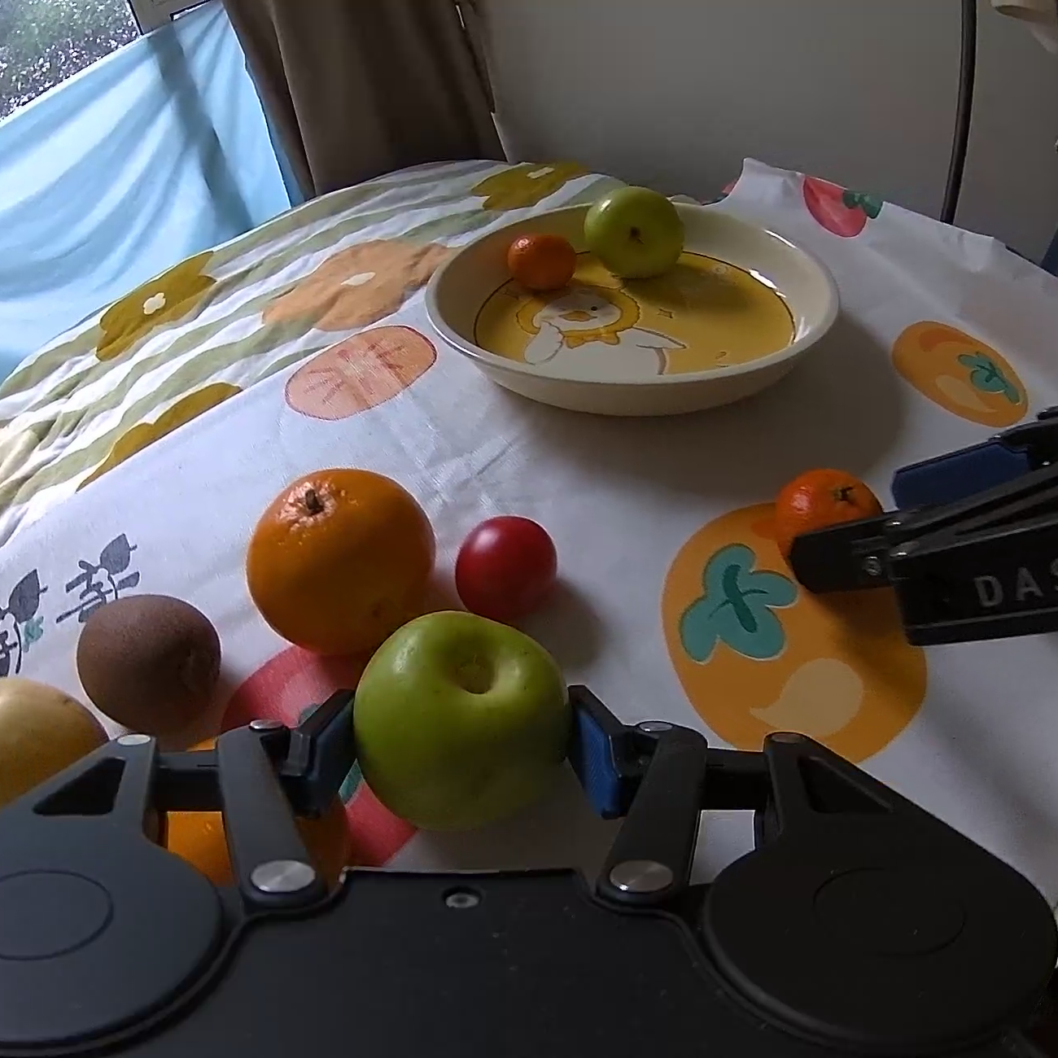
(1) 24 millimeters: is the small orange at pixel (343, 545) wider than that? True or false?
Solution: True
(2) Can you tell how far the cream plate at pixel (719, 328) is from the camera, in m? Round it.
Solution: 0.26 meters
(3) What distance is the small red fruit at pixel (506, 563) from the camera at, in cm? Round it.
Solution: 18 centimeters
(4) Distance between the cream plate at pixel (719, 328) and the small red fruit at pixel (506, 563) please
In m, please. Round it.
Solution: 0.18 meters
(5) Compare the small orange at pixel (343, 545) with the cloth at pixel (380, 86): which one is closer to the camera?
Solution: The small orange
